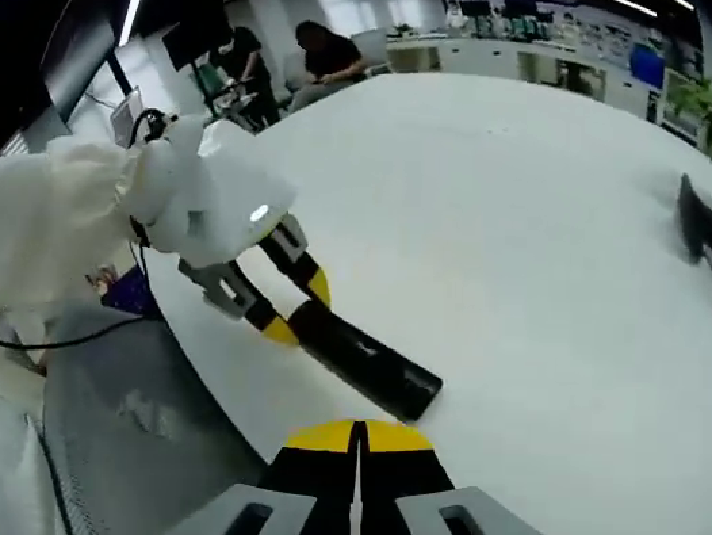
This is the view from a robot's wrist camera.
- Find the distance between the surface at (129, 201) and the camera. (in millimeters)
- Approximately 88mm
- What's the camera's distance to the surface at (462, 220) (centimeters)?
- Approximately 31.8cm
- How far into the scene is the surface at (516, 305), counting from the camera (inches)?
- Approximately 9.0in
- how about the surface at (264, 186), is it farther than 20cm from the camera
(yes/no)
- No
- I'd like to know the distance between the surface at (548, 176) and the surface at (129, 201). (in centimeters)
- Approximately 46.6cm
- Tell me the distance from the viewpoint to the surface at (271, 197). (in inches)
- Approximately 5.3in
